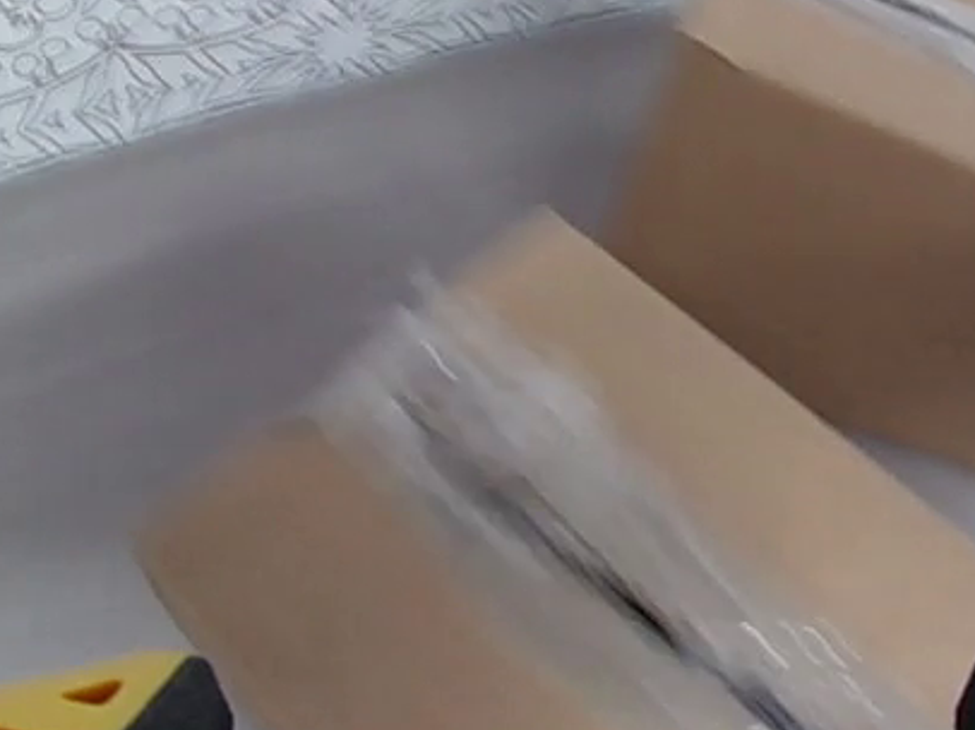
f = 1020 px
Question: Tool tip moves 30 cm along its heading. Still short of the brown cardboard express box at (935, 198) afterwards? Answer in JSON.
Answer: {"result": false}

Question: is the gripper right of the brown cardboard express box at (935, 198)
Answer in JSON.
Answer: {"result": false}

